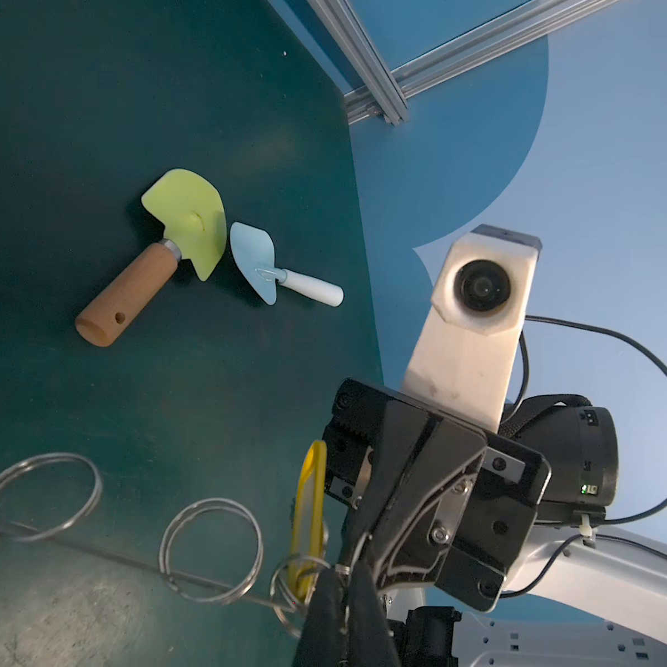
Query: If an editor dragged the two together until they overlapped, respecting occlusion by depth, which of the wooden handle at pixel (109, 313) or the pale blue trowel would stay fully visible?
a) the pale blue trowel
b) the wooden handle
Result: b
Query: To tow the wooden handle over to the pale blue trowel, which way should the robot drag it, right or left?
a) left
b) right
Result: b
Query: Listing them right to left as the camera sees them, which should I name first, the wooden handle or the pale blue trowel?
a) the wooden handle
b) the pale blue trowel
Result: b
